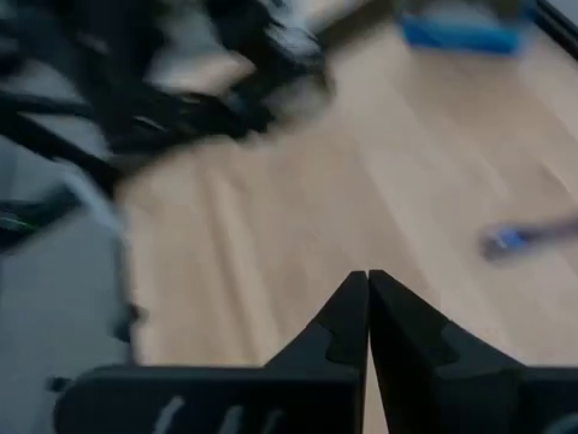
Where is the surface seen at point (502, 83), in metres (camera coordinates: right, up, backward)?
(0.286, 0.178, -0.493)

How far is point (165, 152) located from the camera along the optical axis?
74.0 cm

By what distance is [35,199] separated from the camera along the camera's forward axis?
825mm

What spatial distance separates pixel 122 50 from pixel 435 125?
0.42 metres

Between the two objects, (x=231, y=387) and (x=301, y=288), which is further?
(x=301, y=288)

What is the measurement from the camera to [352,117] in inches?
22.93

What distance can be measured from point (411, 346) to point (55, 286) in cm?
88.2

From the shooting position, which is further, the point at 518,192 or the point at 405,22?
the point at 405,22

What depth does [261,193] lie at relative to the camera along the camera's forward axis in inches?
23.72

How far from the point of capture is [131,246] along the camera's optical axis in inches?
26.94

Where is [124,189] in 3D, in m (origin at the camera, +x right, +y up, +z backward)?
(-0.301, 0.050, -0.750)

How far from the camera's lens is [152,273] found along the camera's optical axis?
2.101 ft

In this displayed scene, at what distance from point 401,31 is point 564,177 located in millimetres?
314

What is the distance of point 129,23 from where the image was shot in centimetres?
21.5

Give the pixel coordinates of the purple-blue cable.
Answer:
(560, 229)

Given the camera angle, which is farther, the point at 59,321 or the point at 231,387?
the point at 59,321

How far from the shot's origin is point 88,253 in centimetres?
80.0

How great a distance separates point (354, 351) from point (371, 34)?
0.67 m
